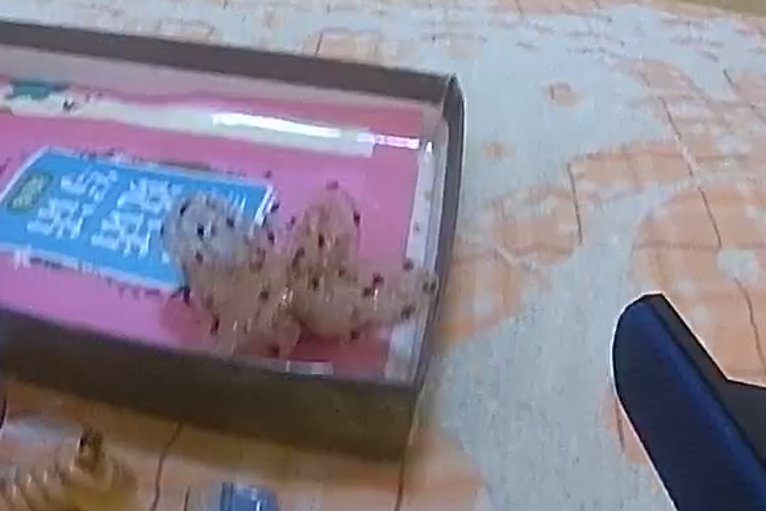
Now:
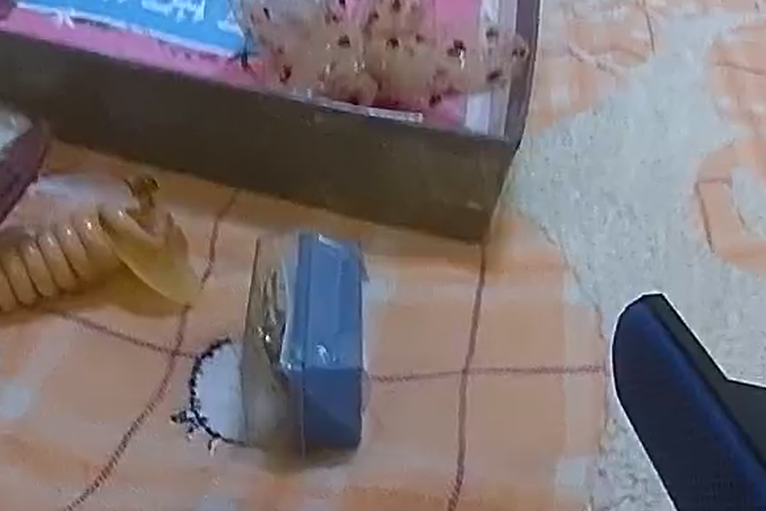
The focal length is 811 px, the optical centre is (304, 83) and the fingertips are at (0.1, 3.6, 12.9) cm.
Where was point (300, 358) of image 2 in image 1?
out of view
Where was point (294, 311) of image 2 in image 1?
out of view
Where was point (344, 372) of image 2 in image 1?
out of view
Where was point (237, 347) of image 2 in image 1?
out of view
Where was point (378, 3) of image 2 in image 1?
[306, 236]
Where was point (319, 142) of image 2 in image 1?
[245, 391]
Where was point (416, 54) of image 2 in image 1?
[335, 295]
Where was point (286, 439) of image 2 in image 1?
out of view
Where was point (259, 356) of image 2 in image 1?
out of view
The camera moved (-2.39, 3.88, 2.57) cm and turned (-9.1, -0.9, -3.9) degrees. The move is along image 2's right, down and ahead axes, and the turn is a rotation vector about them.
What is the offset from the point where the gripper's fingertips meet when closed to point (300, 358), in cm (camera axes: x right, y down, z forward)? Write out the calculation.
Same point in image 1: out of view, so can't triangulate
Depth by eye ≈ 15.5 cm
Right of the camera ≈ -0.1 cm
Down from the camera ≈ 5.5 cm
From the fingertips = (right, down, depth) − fingertips = (-0.1, 5.5, 15.5) − (0.1, 3.6, 12.9) = (-0.2, 1.9, 2.6) cm
Between the fingers? no
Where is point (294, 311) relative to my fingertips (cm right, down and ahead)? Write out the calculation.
Same point in image 1: out of view, so can't triangulate
Depth by eye ≈ 16.6 cm
Right of the camera = (x − centre x) × depth ÷ focal length = (294 − 304) × 16.6 ÷ 811 = -0.2 cm
Down from the camera = (y − centre y) × depth ÷ focal length = (311 − 83) × 16.6 ÷ 811 = 4.7 cm
From the fingertips = (right, down, depth) − fingertips = (-0.2, 4.7, 16.6) − (0.1, 3.6, 12.9) = (-0.3, 1.1, 3.7) cm
Between the fingers? no
